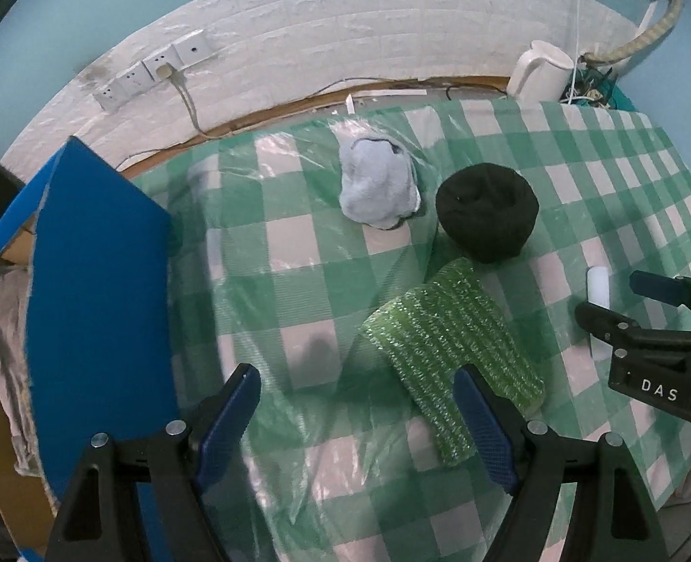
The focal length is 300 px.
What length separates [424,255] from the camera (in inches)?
7.06

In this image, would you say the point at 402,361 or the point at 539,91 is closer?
the point at 402,361

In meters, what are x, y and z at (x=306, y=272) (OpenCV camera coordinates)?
(-0.023, -0.005, 0.174)

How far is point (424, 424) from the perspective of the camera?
14.9 cm

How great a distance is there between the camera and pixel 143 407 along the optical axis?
0.406 feet

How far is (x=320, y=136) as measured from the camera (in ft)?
0.631

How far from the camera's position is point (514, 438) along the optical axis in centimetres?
6.3

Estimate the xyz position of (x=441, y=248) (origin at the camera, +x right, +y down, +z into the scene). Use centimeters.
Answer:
(6.1, -2.1, 18.2)

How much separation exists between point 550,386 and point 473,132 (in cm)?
19.3

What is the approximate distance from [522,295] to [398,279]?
3.42 inches

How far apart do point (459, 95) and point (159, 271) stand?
33.30 inches

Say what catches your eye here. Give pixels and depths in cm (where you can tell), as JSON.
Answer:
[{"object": "blue box", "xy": [101, 275], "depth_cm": 11.7}, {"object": "grey cloth", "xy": [5, 338]}]

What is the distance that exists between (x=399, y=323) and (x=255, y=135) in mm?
167

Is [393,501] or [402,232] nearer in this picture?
[393,501]

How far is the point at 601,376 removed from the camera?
14.6cm

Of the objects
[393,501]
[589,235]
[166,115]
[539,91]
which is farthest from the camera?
[166,115]

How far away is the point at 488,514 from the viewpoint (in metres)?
0.125

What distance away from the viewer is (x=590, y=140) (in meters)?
0.192
